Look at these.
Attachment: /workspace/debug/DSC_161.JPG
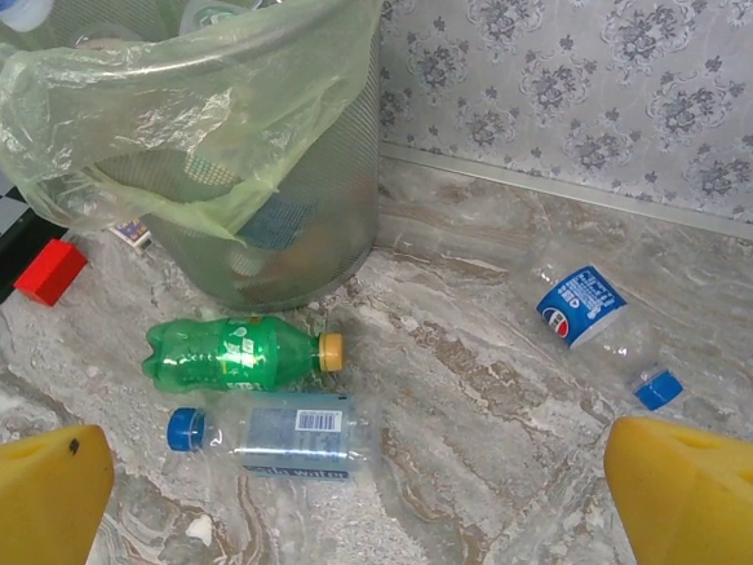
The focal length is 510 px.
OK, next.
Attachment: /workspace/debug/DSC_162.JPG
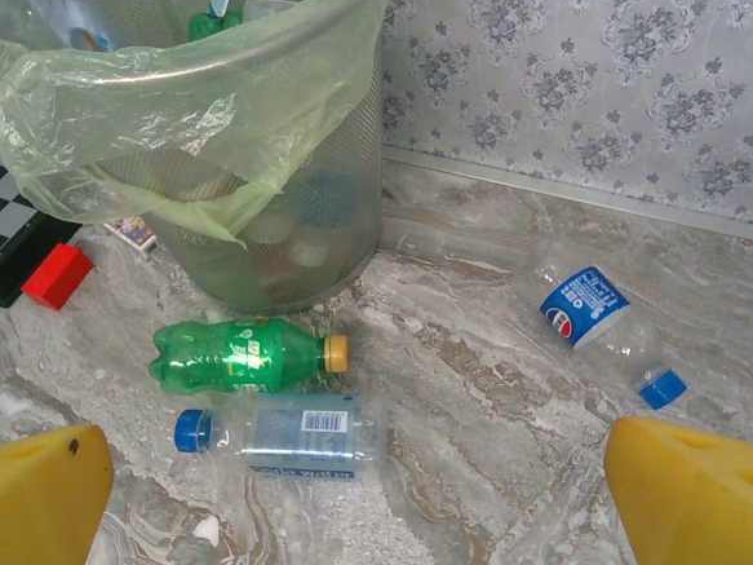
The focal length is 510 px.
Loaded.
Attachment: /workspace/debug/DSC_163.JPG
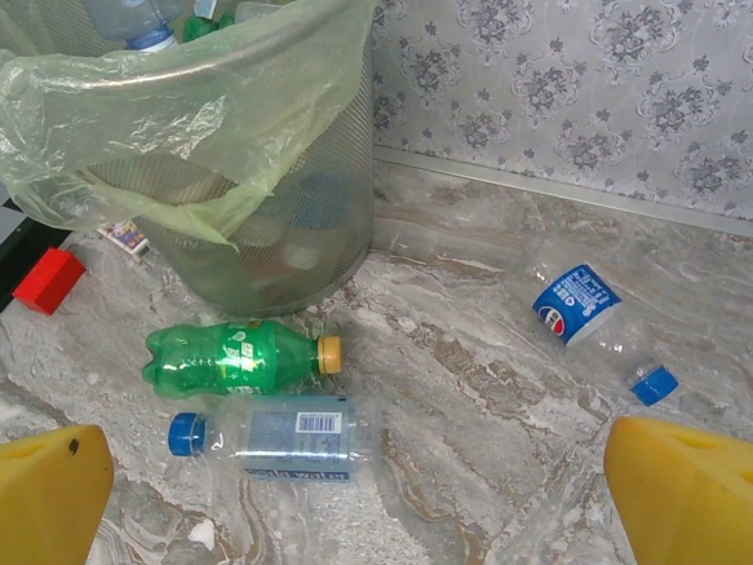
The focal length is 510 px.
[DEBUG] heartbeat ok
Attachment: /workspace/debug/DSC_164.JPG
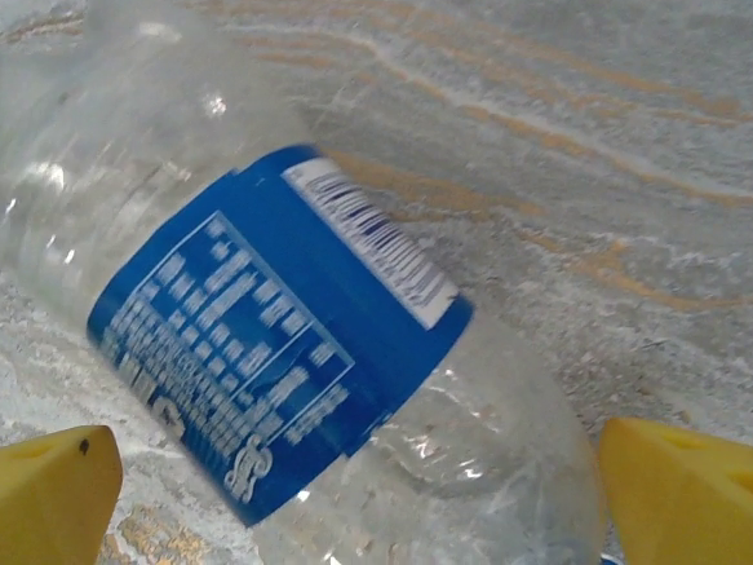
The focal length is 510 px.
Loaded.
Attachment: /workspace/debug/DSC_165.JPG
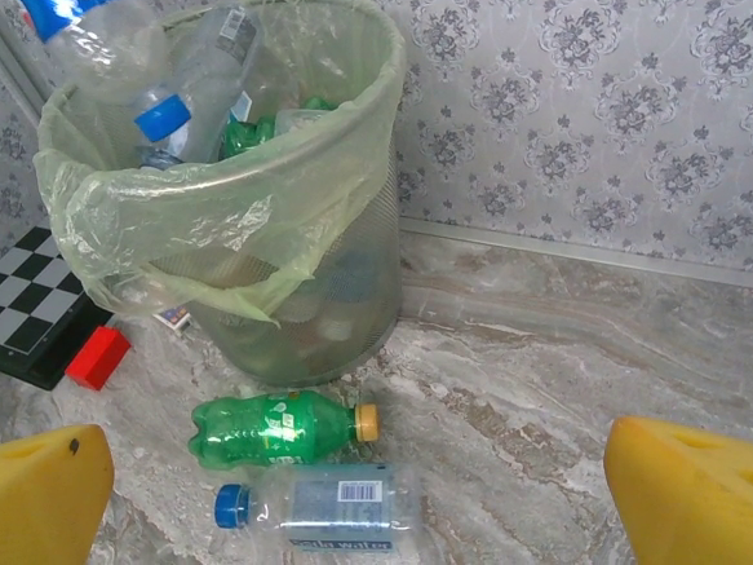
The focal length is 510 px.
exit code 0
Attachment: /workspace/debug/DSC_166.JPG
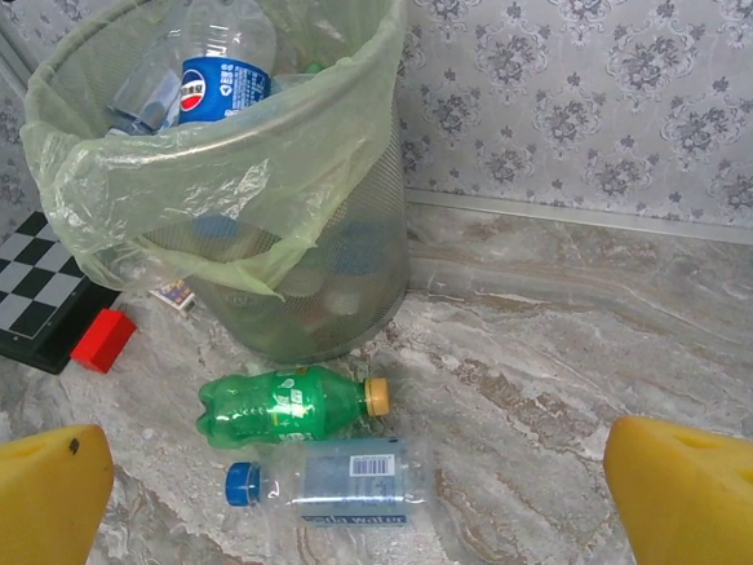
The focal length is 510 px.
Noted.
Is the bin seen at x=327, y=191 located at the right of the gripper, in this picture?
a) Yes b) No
b)
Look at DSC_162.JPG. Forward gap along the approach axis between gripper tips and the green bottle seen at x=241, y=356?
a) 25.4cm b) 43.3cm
a)
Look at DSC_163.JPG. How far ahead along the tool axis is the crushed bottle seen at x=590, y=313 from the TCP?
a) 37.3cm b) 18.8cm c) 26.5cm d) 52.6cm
c)
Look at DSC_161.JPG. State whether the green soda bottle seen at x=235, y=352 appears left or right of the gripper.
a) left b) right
a)
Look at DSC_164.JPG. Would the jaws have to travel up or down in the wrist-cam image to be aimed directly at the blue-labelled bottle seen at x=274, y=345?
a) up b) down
a)
